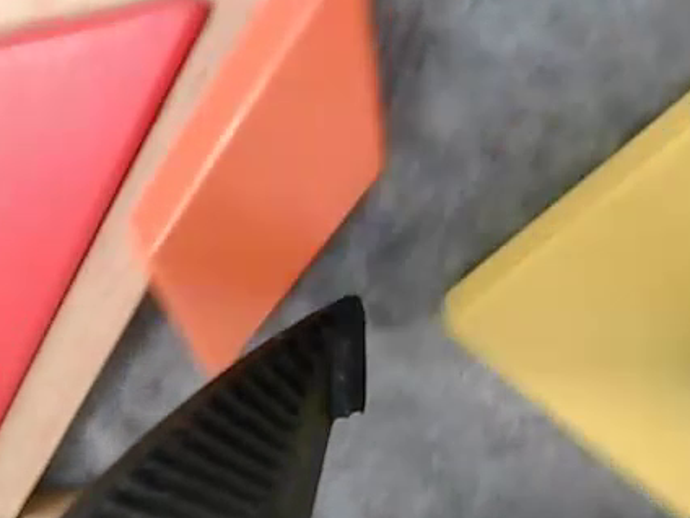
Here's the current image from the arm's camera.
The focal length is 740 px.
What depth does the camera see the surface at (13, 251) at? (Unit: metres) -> 0.109m.
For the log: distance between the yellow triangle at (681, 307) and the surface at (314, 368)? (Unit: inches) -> 2.1in.
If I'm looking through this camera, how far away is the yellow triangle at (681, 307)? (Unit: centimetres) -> 10.8cm.
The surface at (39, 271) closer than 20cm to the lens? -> Yes.
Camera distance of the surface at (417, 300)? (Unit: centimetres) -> 12.0cm.
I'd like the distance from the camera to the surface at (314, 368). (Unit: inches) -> 4.2in.
